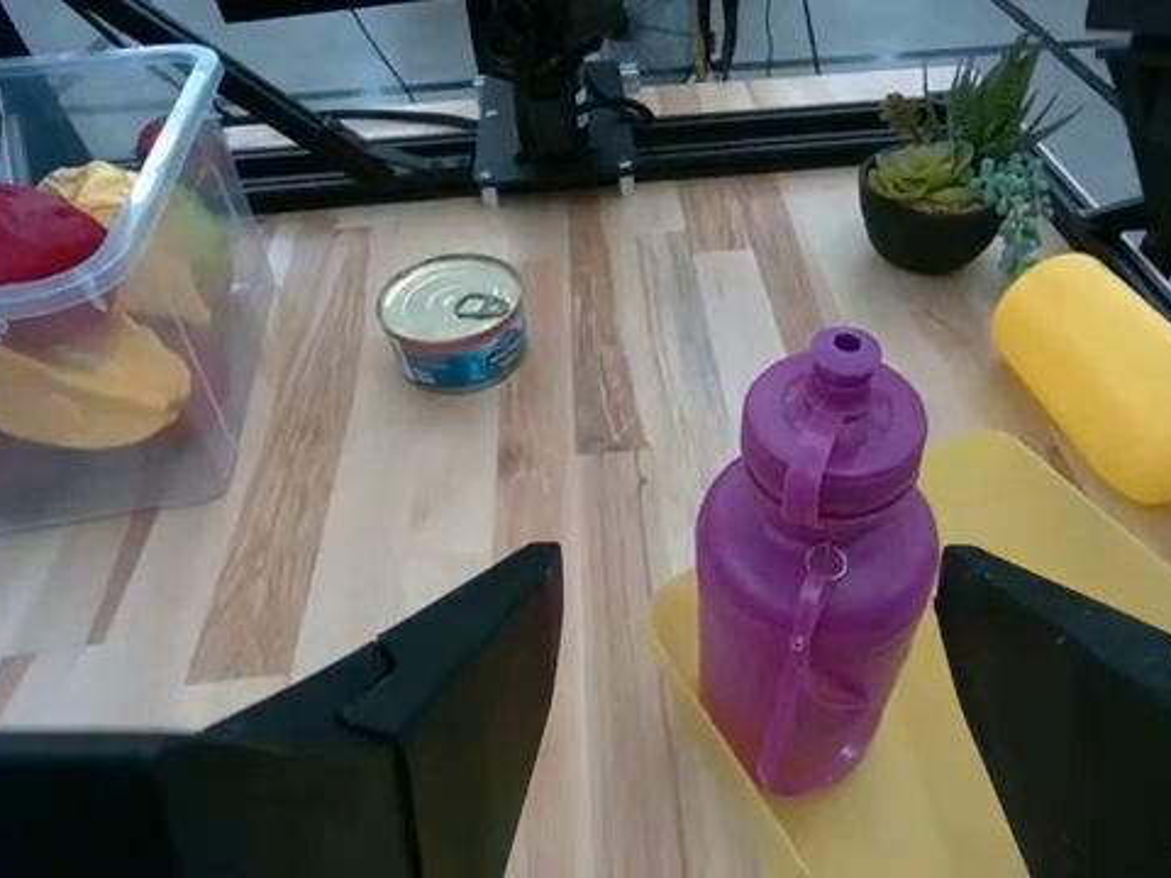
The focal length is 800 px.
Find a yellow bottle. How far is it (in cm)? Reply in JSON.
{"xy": [1155, 413], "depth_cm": 37.6}
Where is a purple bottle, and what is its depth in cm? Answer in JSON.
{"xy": [818, 549], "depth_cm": 21.2}
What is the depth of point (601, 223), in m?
0.602
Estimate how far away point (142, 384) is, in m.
0.359
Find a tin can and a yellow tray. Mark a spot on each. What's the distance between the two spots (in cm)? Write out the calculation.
Tin can: pixel (450, 303), depth ≈ 46.9 cm
Yellow tray: pixel (906, 820), depth ≈ 30.7 cm
Difference in the image plane ≈ 32.0 cm
Depth difference = 46.9 − 30.7 = 16.2 cm
Distance = √(difference in the image plane² + depth difference²) = √(32.0² + 16.2²) = 35.9 cm
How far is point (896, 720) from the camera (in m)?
0.334
